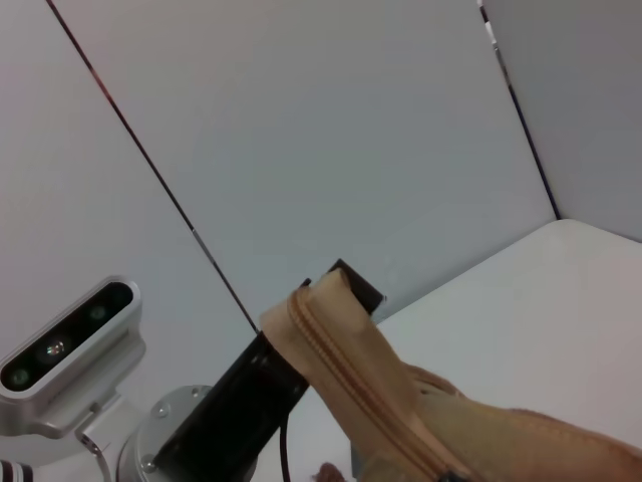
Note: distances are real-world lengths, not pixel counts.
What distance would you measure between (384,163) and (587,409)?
0.347 m

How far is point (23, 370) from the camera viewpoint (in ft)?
0.805

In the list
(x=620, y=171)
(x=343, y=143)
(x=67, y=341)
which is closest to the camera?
(x=67, y=341)

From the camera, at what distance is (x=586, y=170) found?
66.6cm

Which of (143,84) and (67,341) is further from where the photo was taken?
(143,84)

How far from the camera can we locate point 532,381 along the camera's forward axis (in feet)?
1.793

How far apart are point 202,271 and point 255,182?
0.123 metres

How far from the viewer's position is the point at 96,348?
0.859 ft

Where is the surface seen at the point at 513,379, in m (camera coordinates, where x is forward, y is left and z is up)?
(0.560, -0.169, -0.125)

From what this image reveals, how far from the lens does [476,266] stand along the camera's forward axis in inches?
30.12

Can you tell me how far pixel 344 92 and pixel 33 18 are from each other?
32.0 centimetres

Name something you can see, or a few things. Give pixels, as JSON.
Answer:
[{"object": "zipper", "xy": [346, 377]}]

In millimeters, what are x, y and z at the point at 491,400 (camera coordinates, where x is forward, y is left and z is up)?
(551, -147, -142)

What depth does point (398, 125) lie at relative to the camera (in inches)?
27.61

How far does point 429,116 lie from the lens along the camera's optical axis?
0.705m

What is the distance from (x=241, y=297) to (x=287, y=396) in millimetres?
593

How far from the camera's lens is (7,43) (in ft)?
1.966
